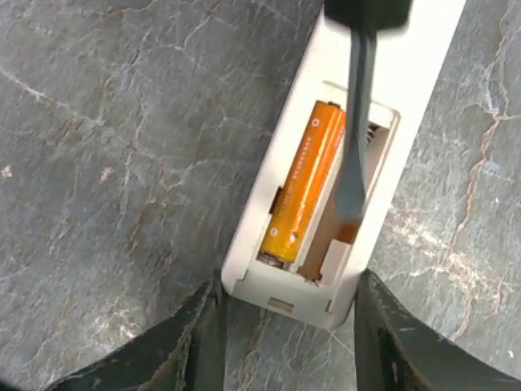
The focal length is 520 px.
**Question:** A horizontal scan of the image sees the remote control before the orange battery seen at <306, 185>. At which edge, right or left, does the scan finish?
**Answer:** left

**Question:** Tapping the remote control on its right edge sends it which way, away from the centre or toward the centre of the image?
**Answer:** toward the centre

